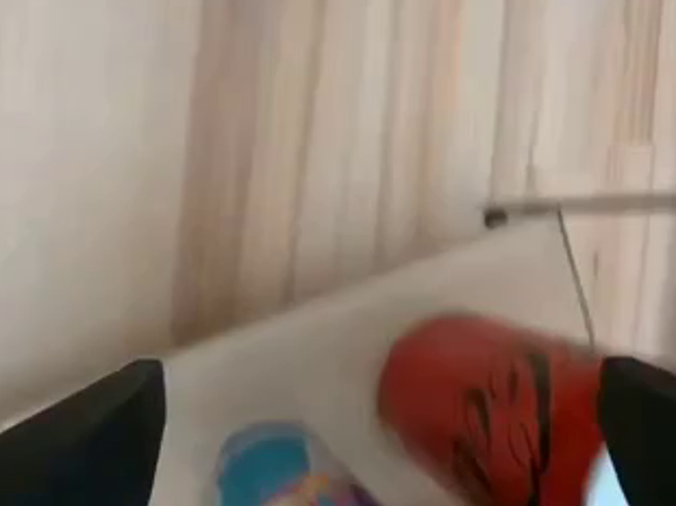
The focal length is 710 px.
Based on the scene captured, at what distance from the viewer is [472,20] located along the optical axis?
0.335m

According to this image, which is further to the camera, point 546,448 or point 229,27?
point 229,27

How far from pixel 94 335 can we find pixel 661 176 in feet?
0.970

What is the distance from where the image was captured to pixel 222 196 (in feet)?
0.992

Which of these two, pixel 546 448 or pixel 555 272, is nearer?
pixel 546 448

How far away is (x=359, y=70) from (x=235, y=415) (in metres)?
0.161

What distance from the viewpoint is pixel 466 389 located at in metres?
0.220

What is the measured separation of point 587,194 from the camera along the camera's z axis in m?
0.362

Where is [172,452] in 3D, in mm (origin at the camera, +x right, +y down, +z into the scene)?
(-60, 73, 255)

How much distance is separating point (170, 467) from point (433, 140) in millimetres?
186

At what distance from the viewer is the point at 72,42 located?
28.0cm

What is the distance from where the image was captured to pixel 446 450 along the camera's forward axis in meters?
0.221

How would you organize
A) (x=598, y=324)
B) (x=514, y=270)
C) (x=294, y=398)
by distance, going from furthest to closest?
(x=598, y=324)
(x=514, y=270)
(x=294, y=398)

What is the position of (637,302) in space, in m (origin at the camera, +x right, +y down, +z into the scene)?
(0.159, 0.027, 0.376)

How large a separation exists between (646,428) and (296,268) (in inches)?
9.04

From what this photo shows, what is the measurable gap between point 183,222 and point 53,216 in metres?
0.052

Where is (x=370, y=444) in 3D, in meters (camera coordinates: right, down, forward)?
(0.013, 0.076, 0.278)

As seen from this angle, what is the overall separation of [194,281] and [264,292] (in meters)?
0.031

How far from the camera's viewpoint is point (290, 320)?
0.267m

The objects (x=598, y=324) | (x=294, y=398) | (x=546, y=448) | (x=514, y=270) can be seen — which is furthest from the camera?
(x=598, y=324)

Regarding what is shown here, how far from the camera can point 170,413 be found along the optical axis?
0.833ft

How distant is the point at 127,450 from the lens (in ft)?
0.295
